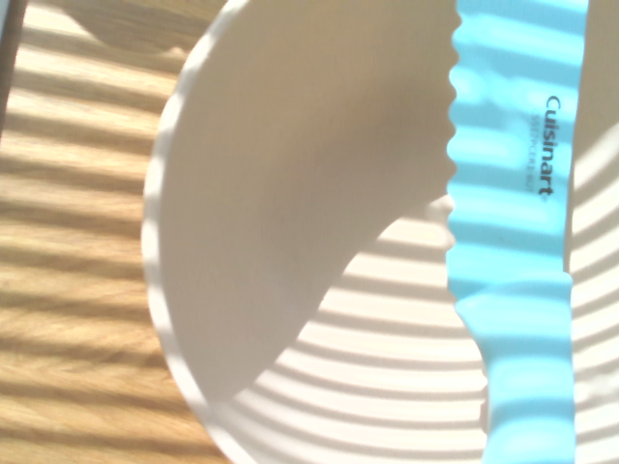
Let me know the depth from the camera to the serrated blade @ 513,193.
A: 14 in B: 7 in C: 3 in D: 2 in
B
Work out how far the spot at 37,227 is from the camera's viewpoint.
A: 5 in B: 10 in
B
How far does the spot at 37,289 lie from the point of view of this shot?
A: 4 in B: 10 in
B
